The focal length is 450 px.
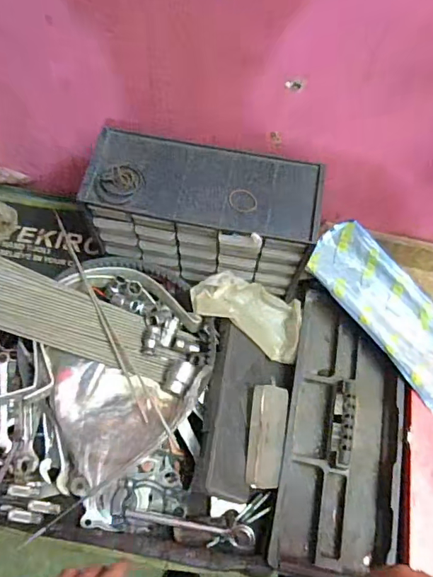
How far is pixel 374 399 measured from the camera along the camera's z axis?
2.214ft

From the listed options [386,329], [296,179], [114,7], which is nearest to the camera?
[114,7]

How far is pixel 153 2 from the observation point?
19.14 inches

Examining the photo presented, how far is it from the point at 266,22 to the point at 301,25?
0.036m

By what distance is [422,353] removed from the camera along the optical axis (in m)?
0.649

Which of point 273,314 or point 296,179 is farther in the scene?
point 273,314

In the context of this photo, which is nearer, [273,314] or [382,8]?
[382,8]

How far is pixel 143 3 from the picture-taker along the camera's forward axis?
1.598 ft

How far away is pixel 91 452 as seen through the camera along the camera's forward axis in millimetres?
550

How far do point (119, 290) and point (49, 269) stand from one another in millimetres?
152

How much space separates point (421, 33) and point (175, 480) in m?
0.595

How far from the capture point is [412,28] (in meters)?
0.451

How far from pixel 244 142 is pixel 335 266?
224 mm

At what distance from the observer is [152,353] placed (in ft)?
2.037

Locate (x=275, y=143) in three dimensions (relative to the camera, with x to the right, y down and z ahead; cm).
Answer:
(7.9, -19.4, 60.4)

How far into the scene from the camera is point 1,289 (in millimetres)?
577

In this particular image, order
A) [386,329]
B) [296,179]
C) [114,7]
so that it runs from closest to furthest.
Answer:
[114,7] → [296,179] → [386,329]

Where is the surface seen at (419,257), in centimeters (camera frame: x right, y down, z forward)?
(33.7, -5.1, 74.9)

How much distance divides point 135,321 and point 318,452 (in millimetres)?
323

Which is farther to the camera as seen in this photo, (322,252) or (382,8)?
(322,252)

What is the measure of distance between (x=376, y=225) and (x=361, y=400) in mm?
297

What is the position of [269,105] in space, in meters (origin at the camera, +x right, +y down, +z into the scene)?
(0.065, -0.226, 0.555)

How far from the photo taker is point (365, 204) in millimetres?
732
